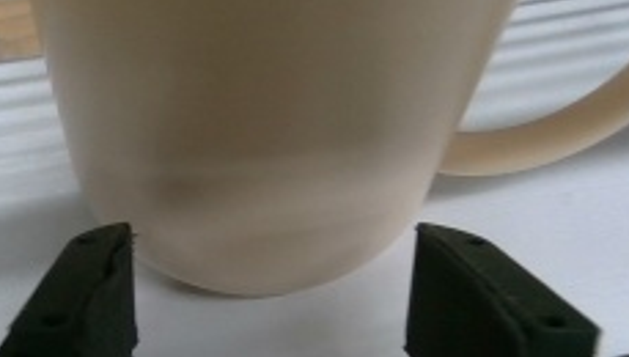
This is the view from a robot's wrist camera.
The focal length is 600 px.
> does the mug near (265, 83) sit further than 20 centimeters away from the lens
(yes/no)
No.
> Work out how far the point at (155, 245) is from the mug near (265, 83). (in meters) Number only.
0.043
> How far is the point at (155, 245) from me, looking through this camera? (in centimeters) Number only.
10.9
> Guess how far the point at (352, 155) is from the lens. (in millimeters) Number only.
99
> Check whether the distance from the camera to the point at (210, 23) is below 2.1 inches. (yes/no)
No.
